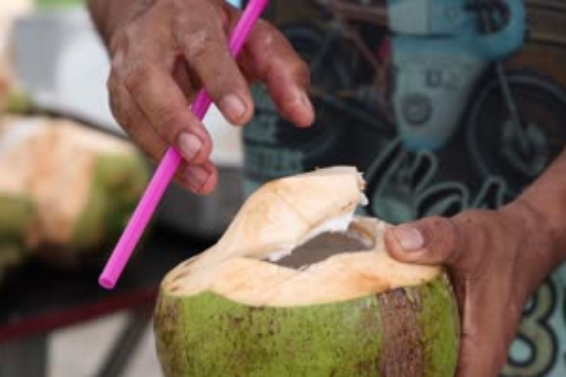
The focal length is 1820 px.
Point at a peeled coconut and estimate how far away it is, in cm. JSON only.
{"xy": [305, 330], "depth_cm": 95.1}
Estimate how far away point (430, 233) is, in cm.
96.7
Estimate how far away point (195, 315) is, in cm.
96.8
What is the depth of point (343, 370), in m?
0.96
